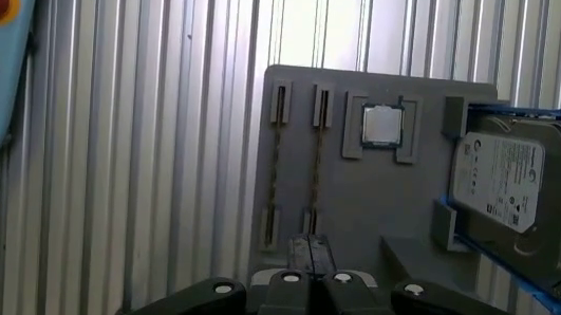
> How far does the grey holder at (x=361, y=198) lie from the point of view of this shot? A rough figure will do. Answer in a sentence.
The depth at the grey holder at (x=361, y=198) is 15 inches.
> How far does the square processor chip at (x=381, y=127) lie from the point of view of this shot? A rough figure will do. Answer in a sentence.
The depth at the square processor chip at (x=381, y=127) is 14 inches.
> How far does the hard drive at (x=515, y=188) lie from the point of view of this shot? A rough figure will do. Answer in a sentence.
The depth at the hard drive at (x=515, y=188) is 11 inches.
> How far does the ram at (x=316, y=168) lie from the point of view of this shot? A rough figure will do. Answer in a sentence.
The depth at the ram at (x=316, y=168) is 14 inches.
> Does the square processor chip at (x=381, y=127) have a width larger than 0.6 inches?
yep
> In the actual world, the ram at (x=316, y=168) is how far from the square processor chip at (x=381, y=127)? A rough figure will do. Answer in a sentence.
In the real scene, the ram at (x=316, y=168) and the square processor chip at (x=381, y=127) are separated by 3 inches, point to point.
